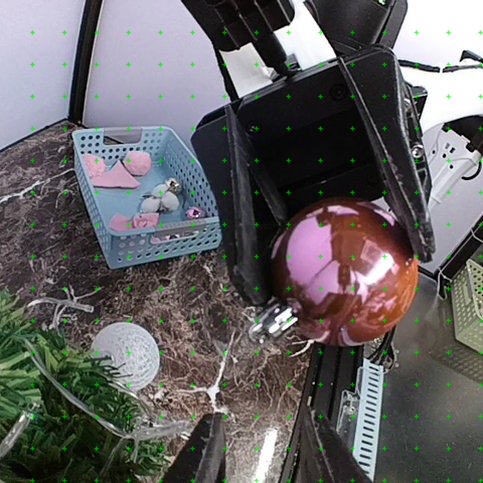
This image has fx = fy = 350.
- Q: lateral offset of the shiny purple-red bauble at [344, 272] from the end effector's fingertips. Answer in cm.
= 2.1 right
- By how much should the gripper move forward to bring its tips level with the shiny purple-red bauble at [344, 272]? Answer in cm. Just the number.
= 1.6
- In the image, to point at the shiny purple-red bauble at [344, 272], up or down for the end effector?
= up
